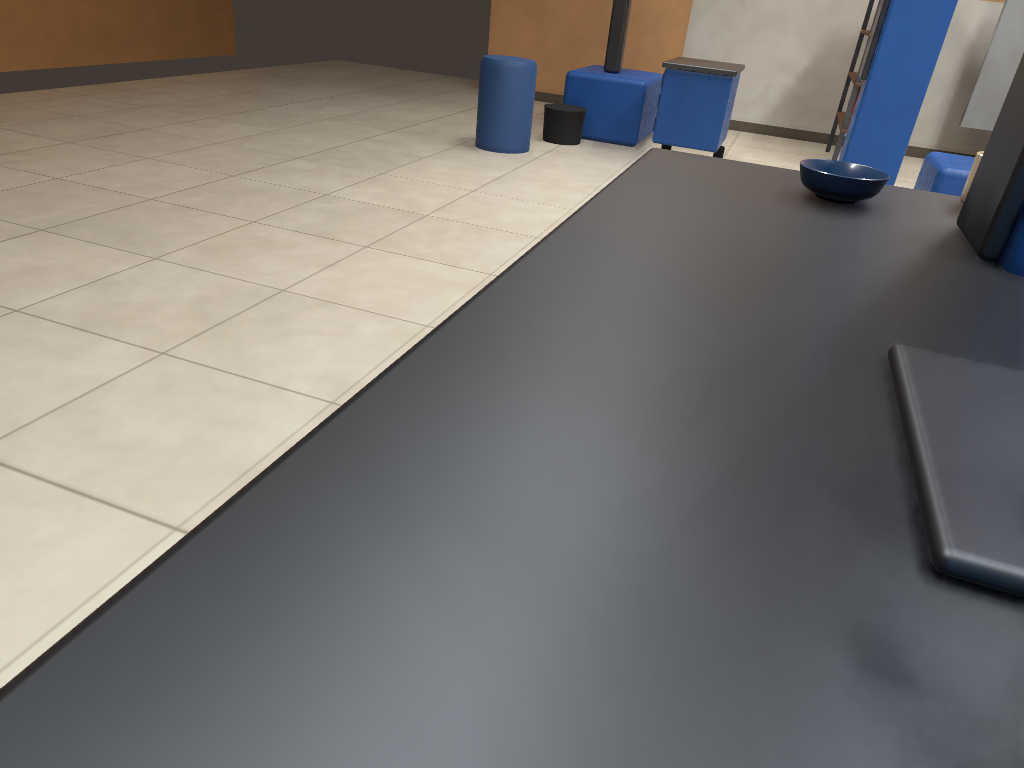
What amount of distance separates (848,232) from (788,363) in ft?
1.71

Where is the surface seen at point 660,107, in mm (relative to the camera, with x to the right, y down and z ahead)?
(1124, -2093, 5446)

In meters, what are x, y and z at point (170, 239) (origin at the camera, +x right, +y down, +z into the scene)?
(-1.575, -0.667, 3.319)

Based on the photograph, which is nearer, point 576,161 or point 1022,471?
point 1022,471

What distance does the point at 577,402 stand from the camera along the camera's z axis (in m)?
0.56

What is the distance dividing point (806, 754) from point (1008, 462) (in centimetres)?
30.8

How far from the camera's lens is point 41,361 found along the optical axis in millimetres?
2274

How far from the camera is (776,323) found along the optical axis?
0.73 meters

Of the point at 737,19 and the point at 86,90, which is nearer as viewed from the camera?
the point at 86,90

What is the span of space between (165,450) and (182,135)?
4050mm

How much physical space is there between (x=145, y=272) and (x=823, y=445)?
3.03 metres

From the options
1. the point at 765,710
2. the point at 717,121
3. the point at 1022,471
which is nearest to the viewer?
the point at 765,710

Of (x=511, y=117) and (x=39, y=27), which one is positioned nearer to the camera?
(x=511, y=117)

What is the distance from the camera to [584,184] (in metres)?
4.97

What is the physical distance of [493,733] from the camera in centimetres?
30.6

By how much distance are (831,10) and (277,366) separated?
693.6cm

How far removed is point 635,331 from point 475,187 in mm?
4148

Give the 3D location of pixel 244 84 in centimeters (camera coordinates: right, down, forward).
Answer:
(-276.0, -309.0, 742.3)

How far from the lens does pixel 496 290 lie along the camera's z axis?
741 millimetres

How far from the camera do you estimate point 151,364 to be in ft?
7.61

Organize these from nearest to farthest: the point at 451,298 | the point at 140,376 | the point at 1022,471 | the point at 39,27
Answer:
the point at 1022,471 → the point at 140,376 → the point at 451,298 → the point at 39,27

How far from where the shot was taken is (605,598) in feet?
1.25

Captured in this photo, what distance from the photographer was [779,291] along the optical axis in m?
0.81
